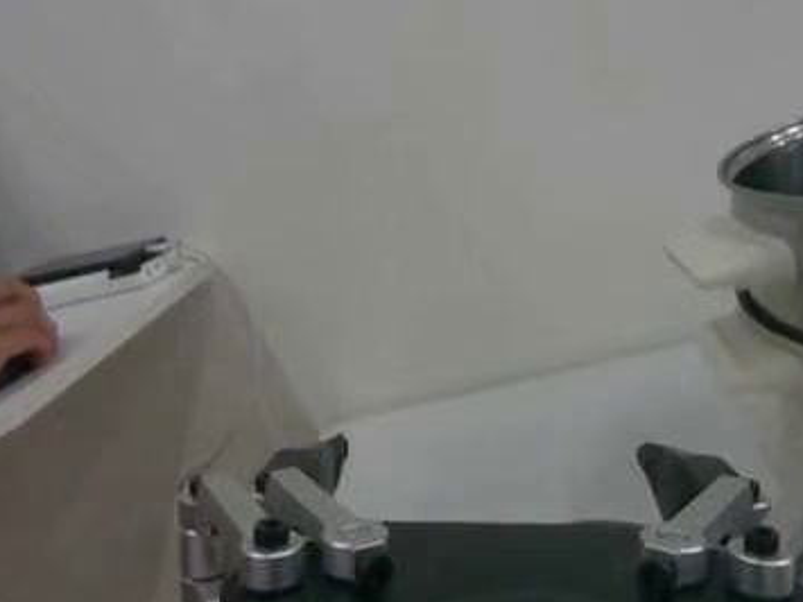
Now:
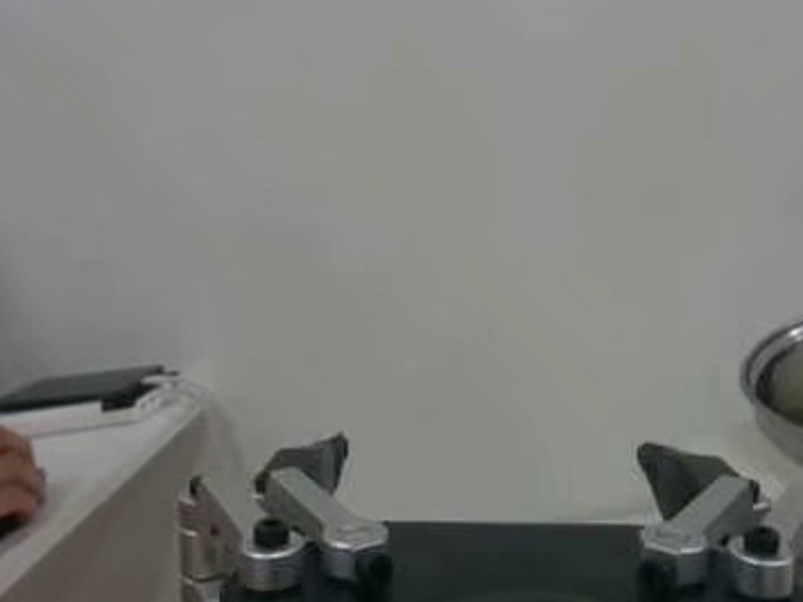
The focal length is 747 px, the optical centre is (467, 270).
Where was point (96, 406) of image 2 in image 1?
[103, 274]
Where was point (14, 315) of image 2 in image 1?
[17, 197]
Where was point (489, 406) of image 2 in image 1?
[486, 255]
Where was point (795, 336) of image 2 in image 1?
[776, 140]
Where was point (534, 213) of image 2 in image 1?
[520, 58]
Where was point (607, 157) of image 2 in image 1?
out of view
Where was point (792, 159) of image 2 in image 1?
out of view
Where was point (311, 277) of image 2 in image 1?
[302, 138]
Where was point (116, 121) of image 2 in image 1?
out of view
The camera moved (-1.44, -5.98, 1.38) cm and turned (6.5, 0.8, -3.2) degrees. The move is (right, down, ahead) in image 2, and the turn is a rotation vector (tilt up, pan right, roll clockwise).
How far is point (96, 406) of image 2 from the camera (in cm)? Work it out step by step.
In image 1: (103, 274)
Lens distortion: small
Corrected for the turn = (103, 274) rotated by (-6.5, -0.8, 3.2) degrees = (86, 338)
Shift in y = 338 - 406 = -68 px
Pixels from centre = 338 - 270 = 68 px
Depth = (focal length · move down - pixels from centre · move ahead) / shift = (747 · (-5.98) - 68 · 1.38) / (-68) = (-4467.06 - 93.84) / (-68) = -4560.9 / (-68) = 67.1 cm
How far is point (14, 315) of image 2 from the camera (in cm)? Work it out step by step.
In image 1: (17, 197)
Lens distortion: small
Corrected for the turn = (17, 197) rotated by (-6.5, -0.8, 3.2) degrees = (8, 256)
Shift in y = 256 - 315 = -59 px
Pixels from centre = 256 - 270 = -14 px
Depth = (focal length · move down - pixels from centre · move ahead) / shift = (747 · (-5.98) - (-14) · 1.38) / (-59) = (-4467.06 - (-19.32)) / (-59) = -4447.74 / (-59) = 75.4 cm
